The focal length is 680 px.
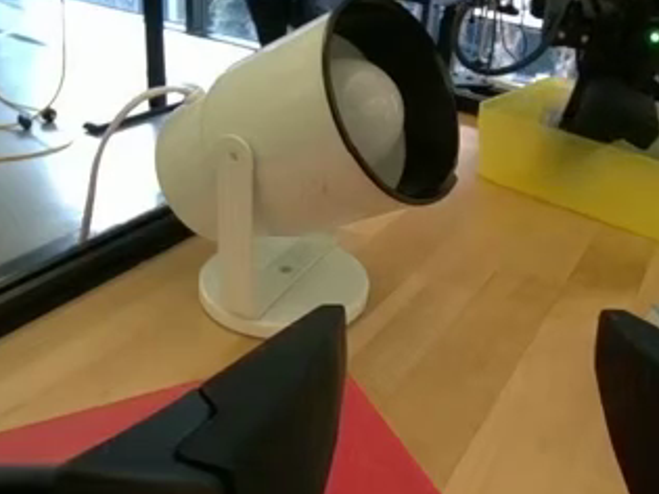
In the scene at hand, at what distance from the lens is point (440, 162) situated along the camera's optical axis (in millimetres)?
368

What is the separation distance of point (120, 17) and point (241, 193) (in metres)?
4.26

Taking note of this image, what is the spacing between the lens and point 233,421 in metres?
0.07

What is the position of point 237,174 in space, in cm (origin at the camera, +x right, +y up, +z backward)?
(-4.5, 3.6, -34.4)

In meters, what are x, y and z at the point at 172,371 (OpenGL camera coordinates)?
(-0.081, -0.065, -0.369)

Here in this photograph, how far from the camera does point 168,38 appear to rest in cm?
374.4

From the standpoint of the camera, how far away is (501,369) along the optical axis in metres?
0.38

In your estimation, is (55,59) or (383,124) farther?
(55,59)

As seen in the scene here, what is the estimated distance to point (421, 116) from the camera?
0.38 m

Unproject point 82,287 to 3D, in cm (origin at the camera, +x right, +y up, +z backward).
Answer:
(-14.8, -2.4, -43.0)

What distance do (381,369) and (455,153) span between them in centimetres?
12.6

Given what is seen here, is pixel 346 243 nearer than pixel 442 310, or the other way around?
pixel 442 310

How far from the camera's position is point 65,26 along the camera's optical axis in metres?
4.15

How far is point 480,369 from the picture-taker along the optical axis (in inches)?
15.02

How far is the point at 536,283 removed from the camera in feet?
1.54

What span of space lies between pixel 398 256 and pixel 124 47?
3.90 m

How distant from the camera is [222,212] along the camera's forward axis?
36.1cm

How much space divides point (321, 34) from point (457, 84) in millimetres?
534

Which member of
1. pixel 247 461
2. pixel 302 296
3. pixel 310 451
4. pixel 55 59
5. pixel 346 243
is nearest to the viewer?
pixel 247 461

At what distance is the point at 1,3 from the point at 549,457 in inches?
196.17

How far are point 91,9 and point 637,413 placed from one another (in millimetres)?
4720

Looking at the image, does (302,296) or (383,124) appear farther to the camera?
(302,296)

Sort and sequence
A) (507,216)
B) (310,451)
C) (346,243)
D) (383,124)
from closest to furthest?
(310,451) → (383,124) → (346,243) → (507,216)
